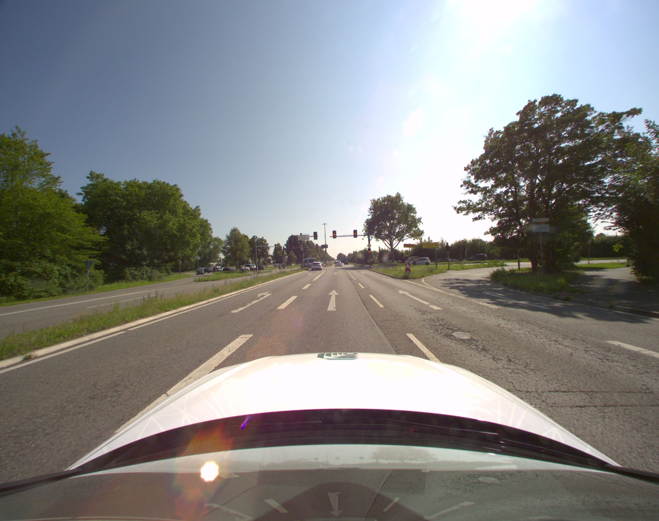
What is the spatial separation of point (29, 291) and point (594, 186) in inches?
1414

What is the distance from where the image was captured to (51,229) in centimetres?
2084

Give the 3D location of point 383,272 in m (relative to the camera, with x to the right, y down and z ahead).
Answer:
(5.49, 1.49, 27.35)

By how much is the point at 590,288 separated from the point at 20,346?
17910 millimetres

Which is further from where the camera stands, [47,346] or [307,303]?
[307,303]

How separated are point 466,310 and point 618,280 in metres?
11.6

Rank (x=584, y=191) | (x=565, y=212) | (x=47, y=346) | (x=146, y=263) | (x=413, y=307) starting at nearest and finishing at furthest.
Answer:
(x=47, y=346)
(x=413, y=307)
(x=584, y=191)
(x=565, y=212)
(x=146, y=263)

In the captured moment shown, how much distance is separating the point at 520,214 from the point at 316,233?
99.6 ft

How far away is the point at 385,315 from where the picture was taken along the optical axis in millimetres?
6945

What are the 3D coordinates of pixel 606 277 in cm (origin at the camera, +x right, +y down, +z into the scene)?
(1604, 107, 1452)

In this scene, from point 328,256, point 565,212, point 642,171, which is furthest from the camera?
point 328,256

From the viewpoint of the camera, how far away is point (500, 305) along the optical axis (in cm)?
816

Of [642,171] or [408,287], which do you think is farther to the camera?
[408,287]

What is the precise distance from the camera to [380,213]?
53.2 metres

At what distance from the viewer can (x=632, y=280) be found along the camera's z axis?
12.5 metres

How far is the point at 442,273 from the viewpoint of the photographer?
79.6 ft

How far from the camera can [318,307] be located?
328 inches

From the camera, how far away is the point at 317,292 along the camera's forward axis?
12.4 meters

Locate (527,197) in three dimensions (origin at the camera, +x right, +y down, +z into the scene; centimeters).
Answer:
(1434, -449, 1827)

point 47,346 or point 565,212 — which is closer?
point 47,346

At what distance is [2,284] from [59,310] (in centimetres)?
1084

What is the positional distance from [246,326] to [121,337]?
8.43 feet

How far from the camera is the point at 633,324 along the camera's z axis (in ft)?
18.5
